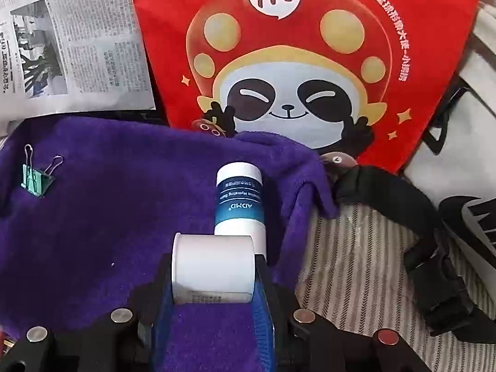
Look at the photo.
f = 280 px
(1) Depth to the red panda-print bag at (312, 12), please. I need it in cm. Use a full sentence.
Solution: Along the camera's viewing axis, the red panda-print bag at (312, 12) is 13.5 centimeters out.
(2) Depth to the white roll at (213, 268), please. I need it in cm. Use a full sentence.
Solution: Along the camera's viewing axis, the white roll at (213, 268) is 9.8 centimeters out.
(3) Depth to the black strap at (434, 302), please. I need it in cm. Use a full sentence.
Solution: Along the camera's viewing axis, the black strap at (434, 302) is 14.6 centimeters out.
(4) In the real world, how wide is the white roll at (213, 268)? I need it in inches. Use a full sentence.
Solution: Side to side, the width of the white roll at (213, 268) is about 1.2 inches.
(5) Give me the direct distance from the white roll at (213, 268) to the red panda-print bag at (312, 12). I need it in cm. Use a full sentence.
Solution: The 3D distance between the white roll at (213, 268) and the red panda-print bag at (312, 12) comes to 15.0 centimeters.
